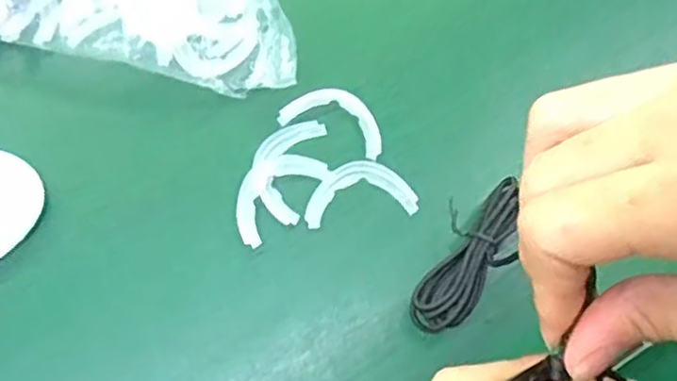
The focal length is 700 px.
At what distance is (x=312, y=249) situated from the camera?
0.394 meters

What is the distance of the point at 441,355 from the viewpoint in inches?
14.87

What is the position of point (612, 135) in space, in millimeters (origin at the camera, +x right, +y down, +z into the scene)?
(71, -14, 182)

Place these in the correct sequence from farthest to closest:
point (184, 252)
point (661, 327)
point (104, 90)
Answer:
1. point (104, 90)
2. point (184, 252)
3. point (661, 327)

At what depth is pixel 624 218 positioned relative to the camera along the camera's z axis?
0.549 ft

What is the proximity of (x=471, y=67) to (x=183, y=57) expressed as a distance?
0.177 metres

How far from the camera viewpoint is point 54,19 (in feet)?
1.406

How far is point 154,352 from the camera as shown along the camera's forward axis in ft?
1.225

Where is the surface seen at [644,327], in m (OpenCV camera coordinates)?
(0.084, 0.038, 0.191)

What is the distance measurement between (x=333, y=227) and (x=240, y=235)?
0.172ft

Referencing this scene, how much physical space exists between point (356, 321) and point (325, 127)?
11.5 centimetres

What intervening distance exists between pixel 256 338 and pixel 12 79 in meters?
0.225

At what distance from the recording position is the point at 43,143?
41.7 centimetres

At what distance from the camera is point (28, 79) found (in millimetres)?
434

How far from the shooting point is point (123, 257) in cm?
39.0

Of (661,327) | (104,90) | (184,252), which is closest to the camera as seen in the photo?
(661,327)

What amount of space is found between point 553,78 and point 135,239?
26.7 centimetres

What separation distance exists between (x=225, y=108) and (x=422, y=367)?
0.188 metres

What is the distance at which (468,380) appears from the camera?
20.8 centimetres

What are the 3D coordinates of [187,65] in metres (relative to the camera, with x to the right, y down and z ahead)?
(-0.091, -0.075, 0.418)

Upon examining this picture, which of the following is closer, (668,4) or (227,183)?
(227,183)

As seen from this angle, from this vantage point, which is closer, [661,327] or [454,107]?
[661,327]
